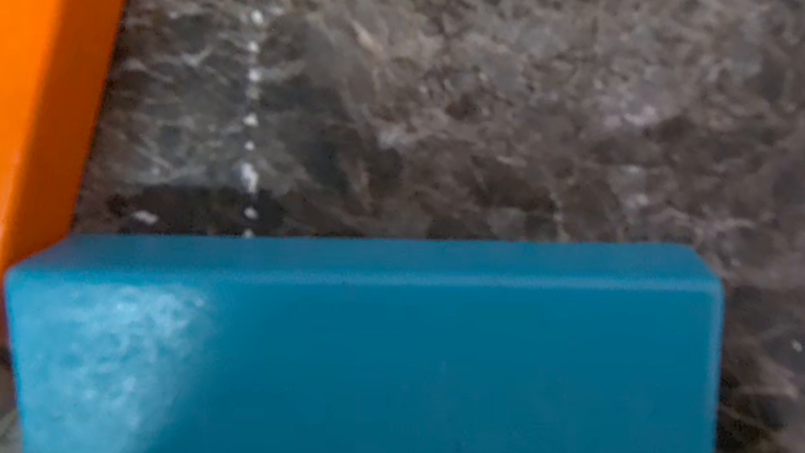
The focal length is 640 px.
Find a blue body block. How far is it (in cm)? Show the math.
Pixel: (220, 368)
Edge pixels: (15, 366), (718, 378)
Span in pixels = sqrt((718 - 15)**2 + (378 - 366)**2) = 703 px
Real span ~ 8.6 cm
Depth = focal length * real span / span in pixels = 640 * 8.6 / 703 = 7.8 cm
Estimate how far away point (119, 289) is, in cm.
7.6
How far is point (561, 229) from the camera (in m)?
0.092
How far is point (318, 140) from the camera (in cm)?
9.1
